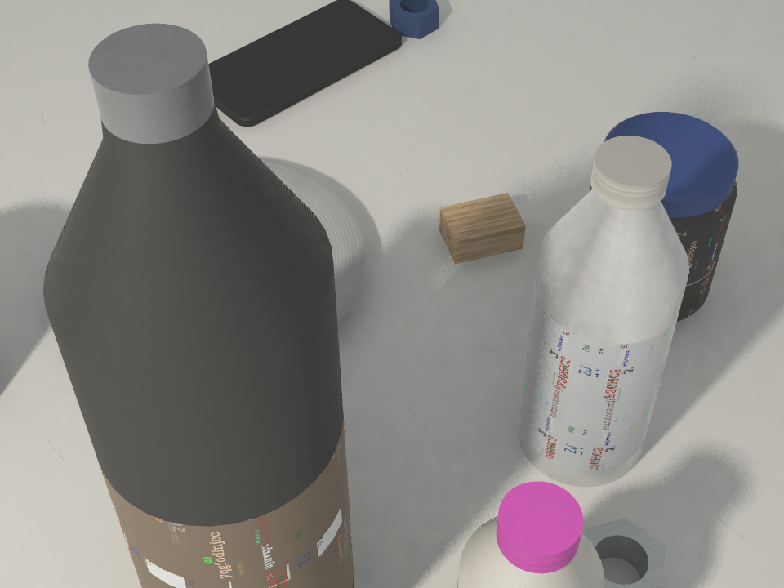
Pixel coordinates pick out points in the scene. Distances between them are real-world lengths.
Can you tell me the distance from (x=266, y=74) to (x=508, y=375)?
0.290 meters

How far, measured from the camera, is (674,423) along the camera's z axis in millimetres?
600

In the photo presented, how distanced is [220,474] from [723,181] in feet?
1.067

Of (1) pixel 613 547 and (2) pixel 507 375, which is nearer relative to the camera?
(1) pixel 613 547

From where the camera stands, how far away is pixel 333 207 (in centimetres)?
68.6

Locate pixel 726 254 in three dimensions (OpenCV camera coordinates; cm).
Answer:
(19.5, -2.3, 68.0)

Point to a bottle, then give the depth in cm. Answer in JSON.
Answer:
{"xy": [202, 336], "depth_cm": 32.3}

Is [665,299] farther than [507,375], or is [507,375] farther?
[507,375]

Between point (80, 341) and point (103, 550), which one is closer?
point (80, 341)

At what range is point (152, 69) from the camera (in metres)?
0.294

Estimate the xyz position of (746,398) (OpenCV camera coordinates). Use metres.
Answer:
(0.186, 0.055, 0.610)

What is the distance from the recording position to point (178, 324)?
0.321 m

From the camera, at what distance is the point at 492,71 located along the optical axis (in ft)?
2.615

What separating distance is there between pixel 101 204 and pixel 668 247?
251 mm

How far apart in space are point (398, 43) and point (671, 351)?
0.309 metres

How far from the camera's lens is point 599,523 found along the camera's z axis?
1.840ft

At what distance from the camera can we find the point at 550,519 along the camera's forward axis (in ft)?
1.347

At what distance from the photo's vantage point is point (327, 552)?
0.437 meters
